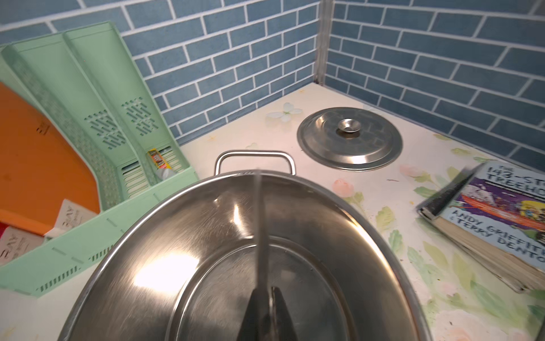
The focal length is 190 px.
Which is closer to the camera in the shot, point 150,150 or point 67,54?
point 67,54

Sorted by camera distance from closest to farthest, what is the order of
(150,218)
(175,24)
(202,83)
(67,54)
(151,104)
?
(150,218) < (67,54) < (175,24) < (151,104) < (202,83)

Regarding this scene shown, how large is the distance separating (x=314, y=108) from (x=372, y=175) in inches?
11.56

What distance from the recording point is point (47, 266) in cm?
30.6

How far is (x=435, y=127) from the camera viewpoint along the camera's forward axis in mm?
539

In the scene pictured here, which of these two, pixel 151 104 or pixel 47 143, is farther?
pixel 151 104

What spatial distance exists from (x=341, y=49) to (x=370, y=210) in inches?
21.46

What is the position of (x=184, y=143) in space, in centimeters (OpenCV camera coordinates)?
(-25.1, -11.1, 58.5)

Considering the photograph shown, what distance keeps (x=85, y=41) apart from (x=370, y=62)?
2.334 ft

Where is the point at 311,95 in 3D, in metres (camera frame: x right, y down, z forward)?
(0.158, -0.287, 0.673)

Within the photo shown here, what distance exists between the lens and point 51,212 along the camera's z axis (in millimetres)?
300

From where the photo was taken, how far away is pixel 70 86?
384mm

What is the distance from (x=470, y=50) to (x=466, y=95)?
0.091 meters

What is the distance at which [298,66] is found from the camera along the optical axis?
2.265 ft

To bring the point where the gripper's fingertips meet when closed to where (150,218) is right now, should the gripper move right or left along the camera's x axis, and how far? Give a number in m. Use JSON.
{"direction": "left", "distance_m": 0.117}

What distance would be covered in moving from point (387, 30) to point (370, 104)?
19.7 cm

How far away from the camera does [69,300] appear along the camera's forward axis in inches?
12.60

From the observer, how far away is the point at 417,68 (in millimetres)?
509

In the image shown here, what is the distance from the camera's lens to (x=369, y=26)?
1.802 feet

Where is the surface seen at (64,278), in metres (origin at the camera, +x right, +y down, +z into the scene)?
(-0.355, 0.157, 0.335)

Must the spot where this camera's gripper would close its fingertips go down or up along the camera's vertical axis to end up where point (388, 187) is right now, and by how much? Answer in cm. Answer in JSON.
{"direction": "up", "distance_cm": 4.1}

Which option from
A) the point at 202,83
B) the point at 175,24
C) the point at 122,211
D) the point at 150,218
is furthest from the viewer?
the point at 202,83

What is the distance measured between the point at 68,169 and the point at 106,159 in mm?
120

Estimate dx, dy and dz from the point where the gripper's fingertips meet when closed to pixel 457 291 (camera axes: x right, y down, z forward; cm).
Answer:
(27.9, 9.8, 18.3)

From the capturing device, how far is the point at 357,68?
63.2 cm

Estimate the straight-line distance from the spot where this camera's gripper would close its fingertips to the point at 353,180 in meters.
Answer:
0.381
